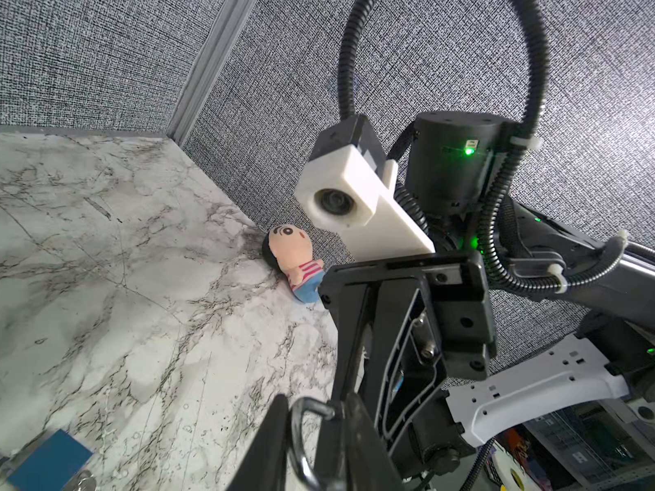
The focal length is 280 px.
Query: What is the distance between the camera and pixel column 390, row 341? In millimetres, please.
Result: 135
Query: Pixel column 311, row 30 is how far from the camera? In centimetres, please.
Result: 58.8
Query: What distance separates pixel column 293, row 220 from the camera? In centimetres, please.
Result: 72.0
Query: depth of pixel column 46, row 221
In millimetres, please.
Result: 329
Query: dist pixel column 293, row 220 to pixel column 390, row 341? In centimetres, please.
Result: 60.6
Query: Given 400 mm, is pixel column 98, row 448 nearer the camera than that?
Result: yep
